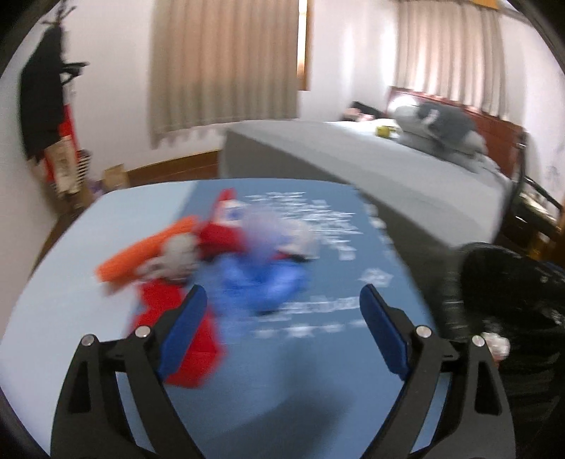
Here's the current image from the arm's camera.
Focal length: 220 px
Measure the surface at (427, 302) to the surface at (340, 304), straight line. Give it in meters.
0.107
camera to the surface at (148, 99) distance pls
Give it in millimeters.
1343
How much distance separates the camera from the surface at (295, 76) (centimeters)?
187.0
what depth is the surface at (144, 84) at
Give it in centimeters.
124.0
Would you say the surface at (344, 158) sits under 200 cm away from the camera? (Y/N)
Y
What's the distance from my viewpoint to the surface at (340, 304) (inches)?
7.6
